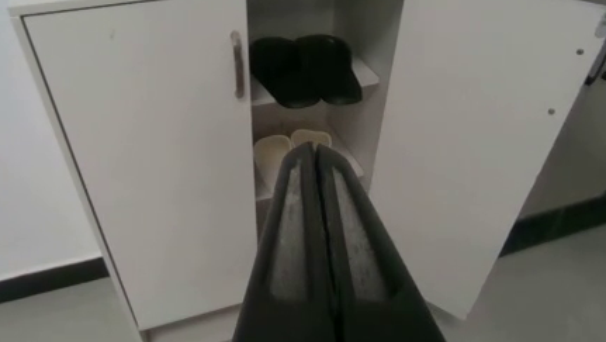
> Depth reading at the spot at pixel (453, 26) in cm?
52.7 centimeters.
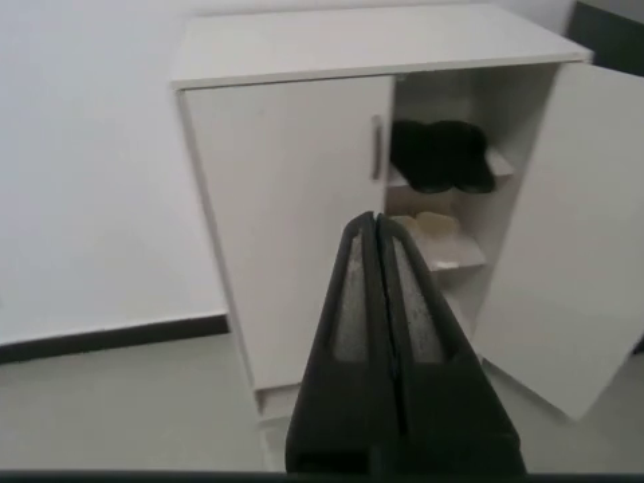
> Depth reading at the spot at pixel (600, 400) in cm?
85.4 centimeters.
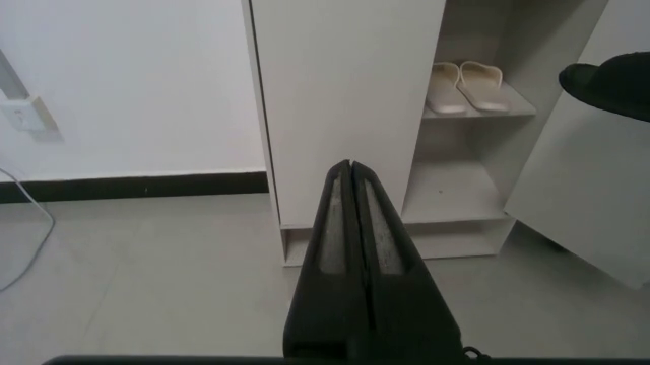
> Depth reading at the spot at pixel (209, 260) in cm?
67.3 centimeters.
